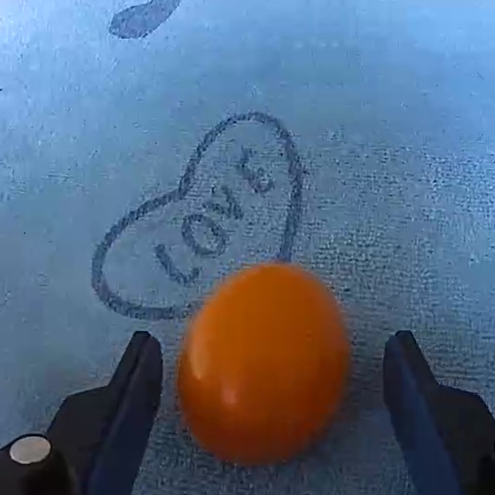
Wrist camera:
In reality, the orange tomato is 0.035 metres wide.
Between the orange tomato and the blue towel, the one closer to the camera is the orange tomato.
